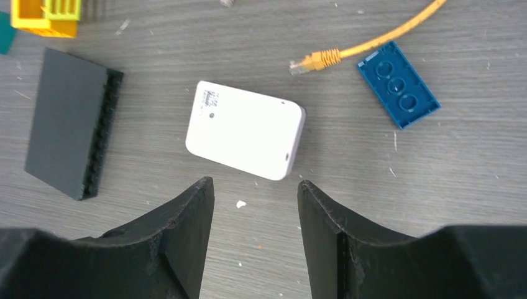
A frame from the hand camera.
(1) Set the gripper width for the white box: how wide is it (centimeters)? Digits only.
Solution: 6.8
(2) How long would a straight line from the white box seen at (x=246, y=126) to the blue brick seen at (x=405, y=96) be (centimeters)? Digits only.
Solution: 13.0
(3) What depth would a depth sensor at the camera report for the white box (centimeters)? Digits only.
Solution: 23.9
(4) In this picture, how far from the camera is the blue brick seen at (x=405, y=96) (centimeters)? Digits only.
Solution: 20.7
(5) Looking at this picture, how long is the white box (centimeters)? Digits only.
Solution: 10.5
